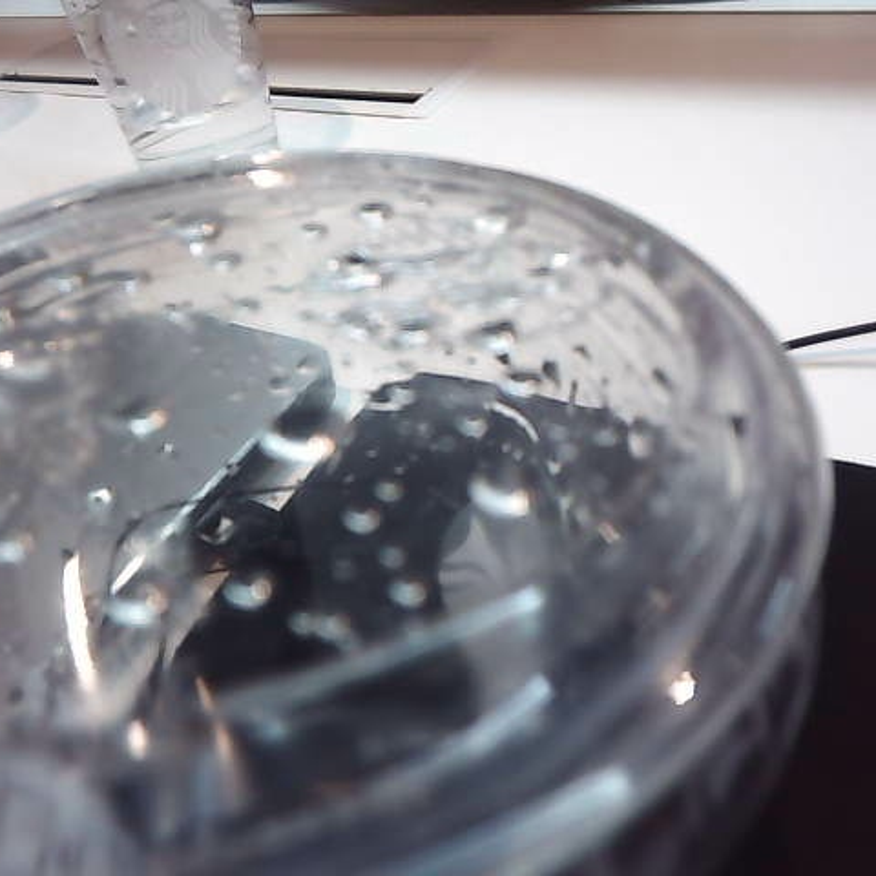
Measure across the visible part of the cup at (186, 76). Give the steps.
Actual span ≈ 7.0 cm
Edge pixels: (100, 82), (262, 72)
Span in pixels = √((262 - 100)² + (82 - 72)²) = 162 px
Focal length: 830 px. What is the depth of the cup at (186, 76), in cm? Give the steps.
Depth = focal length × actual span / span in pixels = 830 × 7.0 / 162 = 35.9 cm
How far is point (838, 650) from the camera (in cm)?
17.1
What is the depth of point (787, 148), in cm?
34.0
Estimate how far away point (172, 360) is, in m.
0.286
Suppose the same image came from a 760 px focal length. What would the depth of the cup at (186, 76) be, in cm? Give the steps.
Depth = focal length × actual span / span in pixels = 760 × 7.0 / 162 = 32.8 cm
